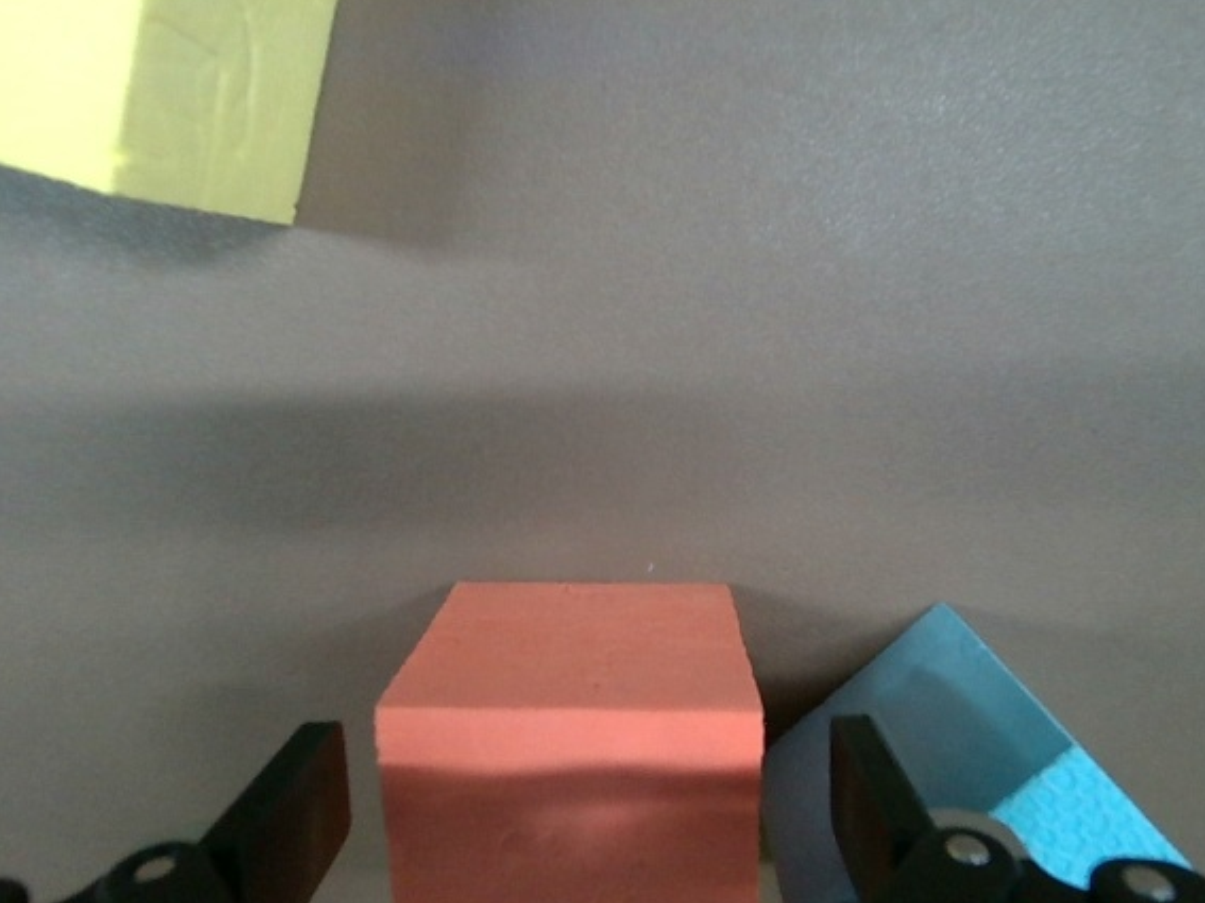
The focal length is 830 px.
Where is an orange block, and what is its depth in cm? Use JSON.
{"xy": [570, 729], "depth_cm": 12.5}
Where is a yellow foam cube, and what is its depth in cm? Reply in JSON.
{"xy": [141, 54], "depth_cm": 11.4}
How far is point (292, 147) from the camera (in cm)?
16.4
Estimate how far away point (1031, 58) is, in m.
0.166
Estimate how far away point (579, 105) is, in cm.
16.9
